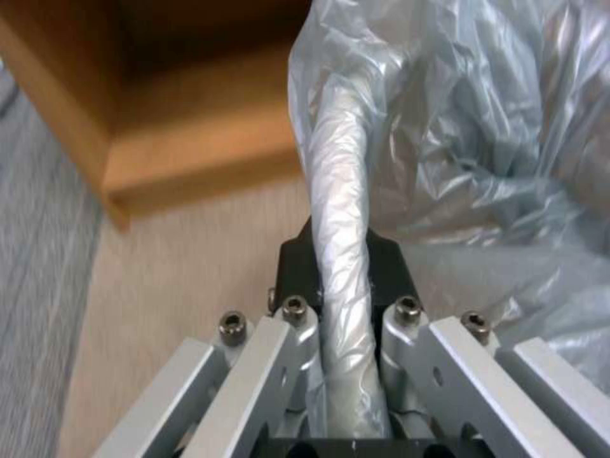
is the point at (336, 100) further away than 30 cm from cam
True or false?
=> False
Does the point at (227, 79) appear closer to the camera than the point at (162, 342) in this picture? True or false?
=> False
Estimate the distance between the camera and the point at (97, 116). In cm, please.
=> About 41.9 cm
